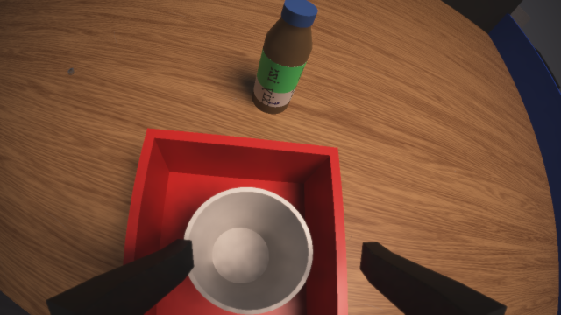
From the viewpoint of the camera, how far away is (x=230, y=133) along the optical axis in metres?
0.280

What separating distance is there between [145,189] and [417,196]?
0.313m

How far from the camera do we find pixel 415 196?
0.302m

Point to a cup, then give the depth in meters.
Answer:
(249,250), 0.226 meters

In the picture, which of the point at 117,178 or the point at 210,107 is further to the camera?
the point at 210,107

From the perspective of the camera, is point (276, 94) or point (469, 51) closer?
point (276, 94)

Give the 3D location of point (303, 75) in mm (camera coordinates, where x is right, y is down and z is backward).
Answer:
(32, -114, -344)

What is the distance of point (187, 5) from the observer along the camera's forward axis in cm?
36.4

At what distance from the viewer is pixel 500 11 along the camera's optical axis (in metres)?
0.644

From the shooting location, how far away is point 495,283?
0.895 feet

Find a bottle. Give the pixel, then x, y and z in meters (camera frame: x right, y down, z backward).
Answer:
(284, 56), at (0.004, -0.092, -0.220)

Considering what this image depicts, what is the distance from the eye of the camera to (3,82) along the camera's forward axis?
22.6 cm

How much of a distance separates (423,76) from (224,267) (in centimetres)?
46.7

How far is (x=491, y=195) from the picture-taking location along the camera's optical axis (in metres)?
0.343

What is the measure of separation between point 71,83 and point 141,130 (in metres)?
0.149

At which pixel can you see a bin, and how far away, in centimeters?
(224,165), 22.9 centimeters

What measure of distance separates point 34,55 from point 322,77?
482mm

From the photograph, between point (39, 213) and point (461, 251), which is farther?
point (461, 251)

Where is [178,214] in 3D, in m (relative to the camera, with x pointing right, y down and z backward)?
(-0.098, 0.055, -0.228)

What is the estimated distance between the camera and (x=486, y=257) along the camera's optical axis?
288 mm
